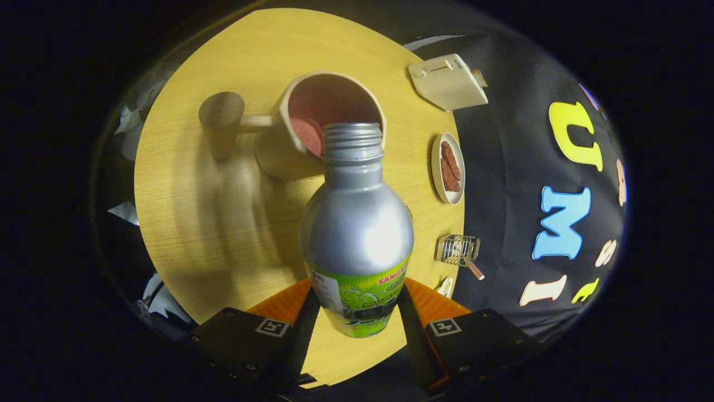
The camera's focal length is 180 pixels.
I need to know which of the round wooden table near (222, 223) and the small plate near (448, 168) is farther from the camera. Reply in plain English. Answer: For the round wooden table near (222, 223) versus the small plate near (448, 168), the deeper object is the small plate.
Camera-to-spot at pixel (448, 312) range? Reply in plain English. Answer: The spot at pixel (448, 312) sits 8.2 cm from the camera.
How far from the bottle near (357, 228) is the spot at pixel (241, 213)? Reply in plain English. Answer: The distance of the spot at pixel (241, 213) from the bottle near (357, 228) is about 15.8 cm.
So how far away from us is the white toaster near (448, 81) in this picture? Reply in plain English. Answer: The white toaster near (448, 81) appears at a camera distance of 29.0 cm.
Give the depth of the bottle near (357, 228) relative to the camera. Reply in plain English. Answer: The distance between the lens and the bottle near (357, 228) is 7.6 cm.
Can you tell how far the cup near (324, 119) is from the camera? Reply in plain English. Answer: The cup near (324, 119) is at a depth of 17.9 cm.
